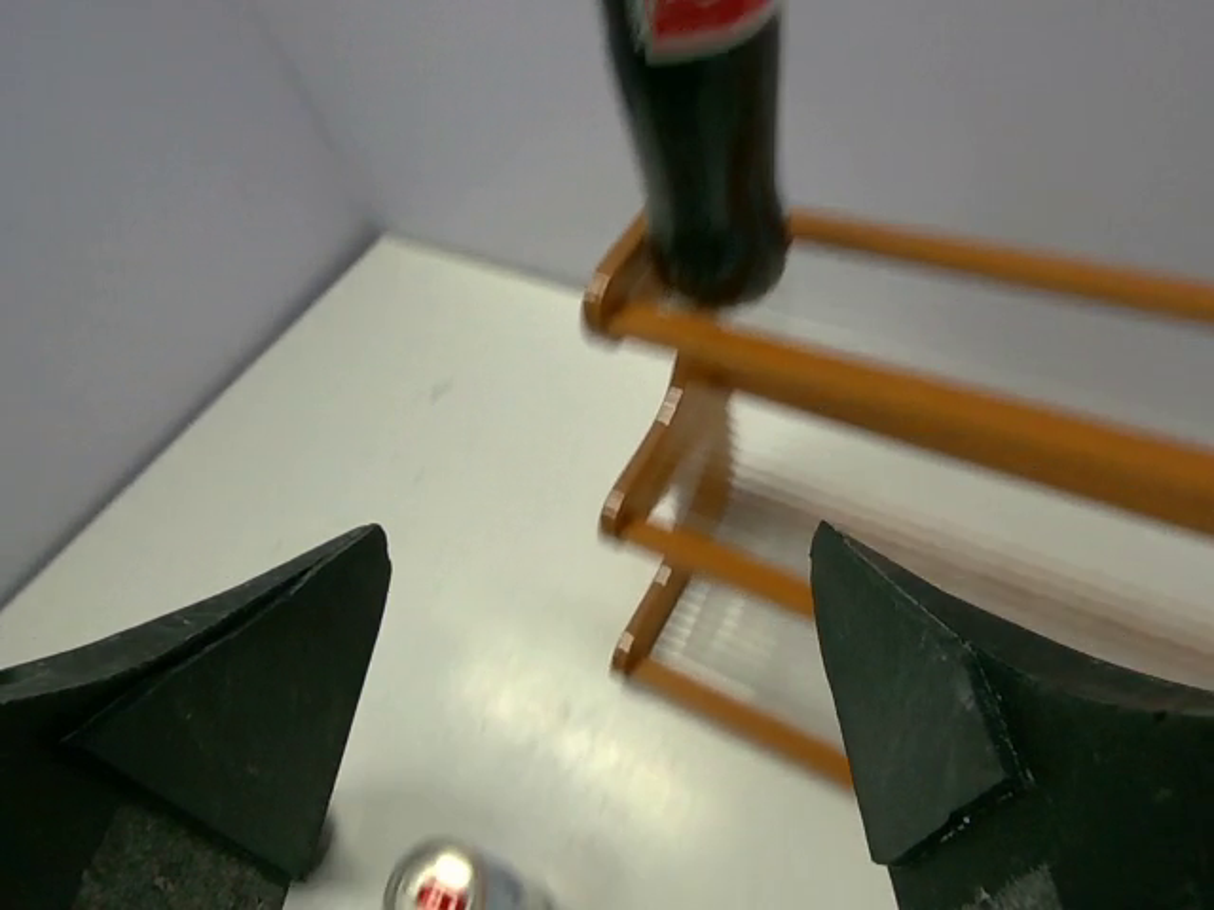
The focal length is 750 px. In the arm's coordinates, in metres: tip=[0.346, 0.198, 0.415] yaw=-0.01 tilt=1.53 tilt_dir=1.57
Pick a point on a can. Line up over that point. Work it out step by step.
Can: pixel (444, 873)
Spot straight below the gripper: (747, 866)
Offset right in the picture ≈ -0.143 m
Offset up in the picture ≈ -0.019 m
Picture right, in the arm's axes = (cos(yaw), sin(yaw)) = (cos(-0.01), sin(-0.01)) = (1.000, -0.010)
Picture up, in the arm's axes = (-sin(yaw), cos(yaw)) = (0.010, 1.000)
Move = offset right × picture right + offset up × picture up = -0.143 × (1.000, -0.010) + (-0.019) × (0.010, 1.000) = (-0.143, -0.018) m
Target = tip + move = (0.346, 0.198) + (-0.143, -0.018) = (0.203, 0.180) m
Length of the move = √((-0.143)² + (-0.018)²) = 0.144 m
Already lined up (within 0.02 m)? 0.144 ≥ 0.02, so no
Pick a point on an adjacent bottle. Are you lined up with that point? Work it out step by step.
Adjacent bottle: pixel (697, 61)
Spot straight below the gripper: (747, 866)
Offset right in the picture ≈ 0.030 m (measured parallel to the ground, though from here the point appears left of the landing spot)
Offset up in the picture ≈ 0.175 m
Picture right, in the arm's axes = (cos(yaw), sin(yaw)) = (cos(-0.01), sin(-0.01)) = (1.000, -0.010)
Picture up, in the arm's axes = (-sin(yaw), cos(yaw)) = (0.010, 1.000)
Move = offset right × picture right + offset up × picture up = 0.030 × (1.000, -0.010) + 0.175 × (0.010, 1.000) = (0.032, 0.175) m
Target = tip + move = (0.346, 0.198) + (0.032, 0.175) = (0.378, 0.373) m
Length of the move = √(0.032² + 0.175²) = 0.178 m
Lined up (within 0.02 m)? 0.178 ≥ 0.02, so no
